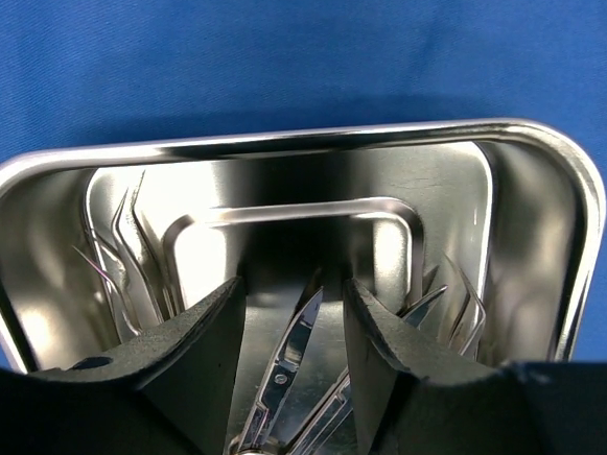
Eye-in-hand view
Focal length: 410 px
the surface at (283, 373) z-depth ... 16.5 centimetres
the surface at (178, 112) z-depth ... 13.0 centimetres
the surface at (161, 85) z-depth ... 12.7 centimetres
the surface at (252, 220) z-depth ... 14.4 centimetres
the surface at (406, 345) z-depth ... 8.4 centimetres
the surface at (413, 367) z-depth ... 7.0 centimetres
